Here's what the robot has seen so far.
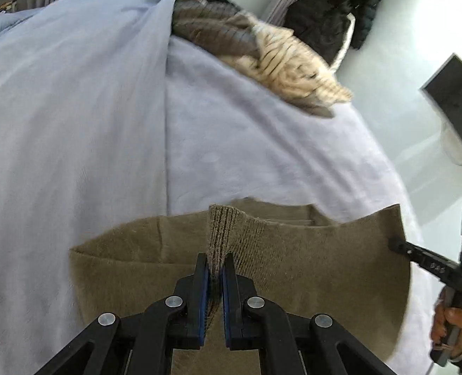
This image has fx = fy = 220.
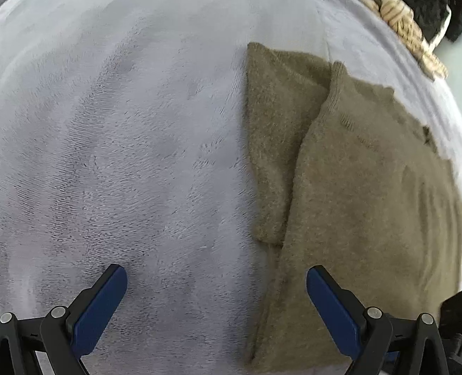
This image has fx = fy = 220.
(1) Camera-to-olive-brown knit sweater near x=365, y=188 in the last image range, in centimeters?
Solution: about 17.0 cm
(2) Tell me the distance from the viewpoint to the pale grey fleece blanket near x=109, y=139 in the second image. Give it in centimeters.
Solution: about 13.6 cm
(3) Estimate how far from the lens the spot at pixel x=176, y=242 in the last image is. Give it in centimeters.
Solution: about 13.4 cm
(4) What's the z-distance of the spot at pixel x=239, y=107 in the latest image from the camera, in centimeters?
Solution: about 17.2 cm
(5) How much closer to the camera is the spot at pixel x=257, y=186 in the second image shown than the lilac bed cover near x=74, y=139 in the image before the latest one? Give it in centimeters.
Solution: 7.8 cm
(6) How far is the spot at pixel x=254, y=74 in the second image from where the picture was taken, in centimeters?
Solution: about 17.7 cm
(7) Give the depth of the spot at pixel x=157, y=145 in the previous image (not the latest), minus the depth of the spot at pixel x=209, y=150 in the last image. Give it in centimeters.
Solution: 13.7 cm
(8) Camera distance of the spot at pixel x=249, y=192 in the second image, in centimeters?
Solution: about 15.9 cm
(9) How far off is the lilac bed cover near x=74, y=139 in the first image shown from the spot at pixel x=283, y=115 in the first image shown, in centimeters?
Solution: about 37.9 cm
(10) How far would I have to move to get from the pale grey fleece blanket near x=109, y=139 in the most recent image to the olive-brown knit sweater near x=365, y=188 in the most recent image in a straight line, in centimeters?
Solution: about 21.5 cm
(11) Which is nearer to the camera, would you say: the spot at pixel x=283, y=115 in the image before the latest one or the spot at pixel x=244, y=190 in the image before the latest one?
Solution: the spot at pixel x=244, y=190 in the image before the latest one
